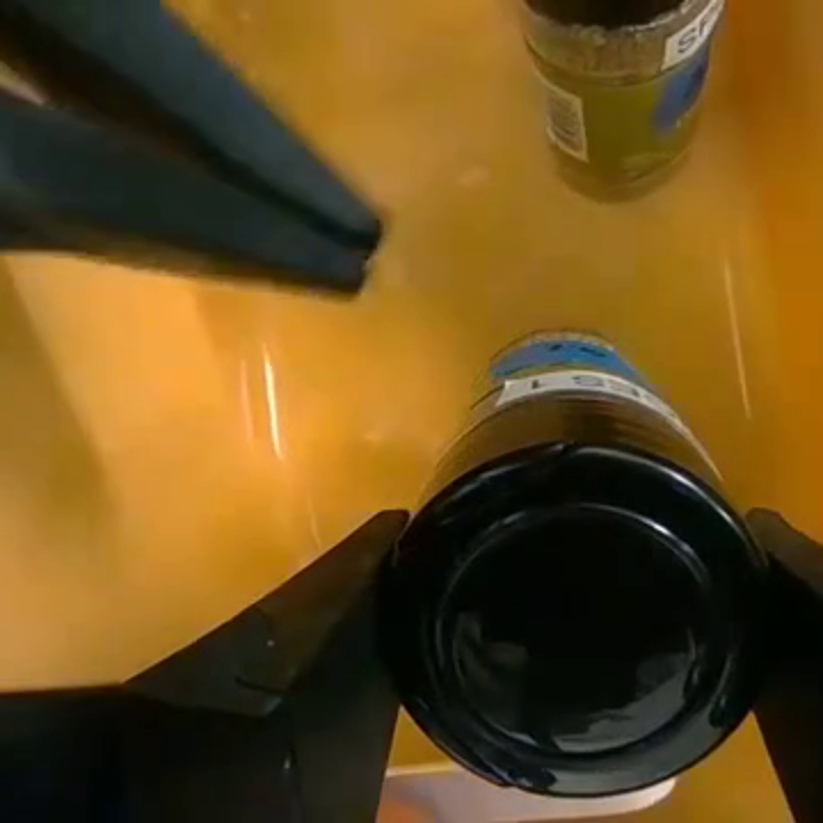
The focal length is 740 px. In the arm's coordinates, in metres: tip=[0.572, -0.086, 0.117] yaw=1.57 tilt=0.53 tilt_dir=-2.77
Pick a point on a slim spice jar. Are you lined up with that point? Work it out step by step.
Slim spice jar: at (570, 618)
Where the gripper would land: (574, 538)
Error right in the image ≈ 0.002 m
Error up in the image ≈ -0.008 m
Image right, in the arm's axes = (cos(yaw), sin(yaw)) = (cos(1.57), sin(1.57)) = (0.001, 1.000)
Image up, in the arm's axes = (-sin(yaw), cos(yaw)) = (-1.000, 0.001)
Move = error right · image right + error up · image up = 0.002 · (0.001, 1.000) + (-0.008) · (-1.000, 0.001) = (0.008, 0.002) m
Goal = tip + move = (0.572, -0.086) + (0.008, 0.002) = (0.580, -0.084) m
Distance to move = √(0.008² + 0.002²) = 0.008 m
Lined up (within 0.02 m)? 0.008 < 0.02, so yes
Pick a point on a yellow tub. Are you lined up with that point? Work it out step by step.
Yellow tub: at (101, 458)
Where the gripper would land: (574, 538)
Error right in the image ≈ -0.109 m
Error up in the image ≈ 0.016 m
Image right, in the arm's axes = (cos(yaw), sin(yaw)) = (cos(1.57), sin(1.57)) = (0.001, 1.000)
Image up, in the arm's axes = (-sin(yaw), cos(yaw)) = (-1.000, 0.001)
Move = error right · image right + error up · image up = -0.109 · (0.001, 1.000) + 0.016 · (-1.000, 0.001) = (-0.016, -0.109) m
Goal = tip + move = (0.572, -0.086) + (-0.016, -0.109) = (0.556, -0.195) m
Distance to move = √((-0.016)² + (-0.109)²) = 0.110 m
Lined up (within 0.02 m)? 0.110 ≥ 0.02, so no
